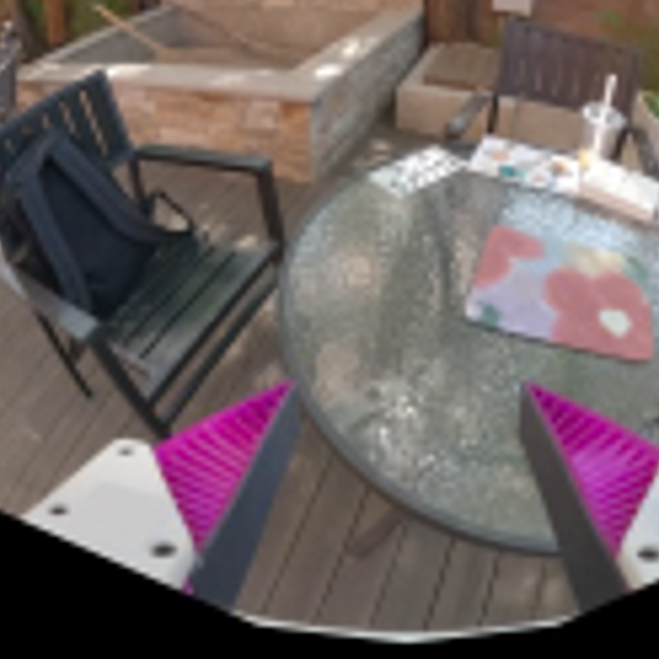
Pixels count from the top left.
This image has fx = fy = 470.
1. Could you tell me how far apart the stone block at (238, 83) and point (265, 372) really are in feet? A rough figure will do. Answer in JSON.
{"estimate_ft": 4}
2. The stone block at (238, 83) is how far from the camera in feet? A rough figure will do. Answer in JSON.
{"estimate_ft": 6}
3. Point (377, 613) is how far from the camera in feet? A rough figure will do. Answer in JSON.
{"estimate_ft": 3}
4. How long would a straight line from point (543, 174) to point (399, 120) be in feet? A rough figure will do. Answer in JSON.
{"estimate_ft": 6}
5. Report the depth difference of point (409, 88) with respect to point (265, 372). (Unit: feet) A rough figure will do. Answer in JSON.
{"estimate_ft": 3}
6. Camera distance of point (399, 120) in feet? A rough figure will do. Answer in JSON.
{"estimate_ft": 8}
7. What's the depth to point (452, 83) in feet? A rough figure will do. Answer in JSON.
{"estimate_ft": 7}
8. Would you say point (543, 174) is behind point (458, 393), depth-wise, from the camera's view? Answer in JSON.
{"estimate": true}
